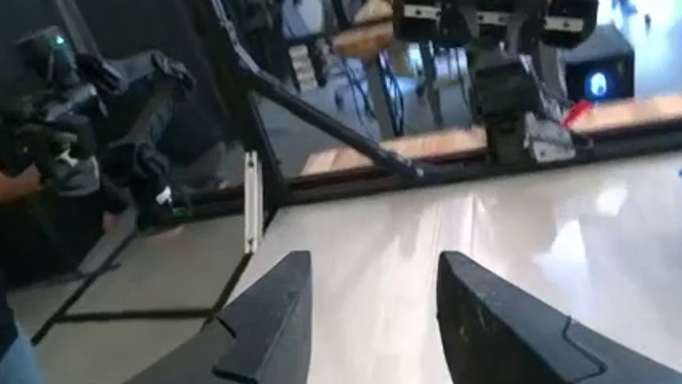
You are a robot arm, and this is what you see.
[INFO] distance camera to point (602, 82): 2.21 metres
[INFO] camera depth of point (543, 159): 0.72 metres
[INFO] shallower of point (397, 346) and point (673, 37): point (397, 346)
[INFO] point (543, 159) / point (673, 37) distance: 2.68 metres
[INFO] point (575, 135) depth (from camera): 0.74 metres
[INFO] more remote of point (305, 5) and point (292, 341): point (305, 5)
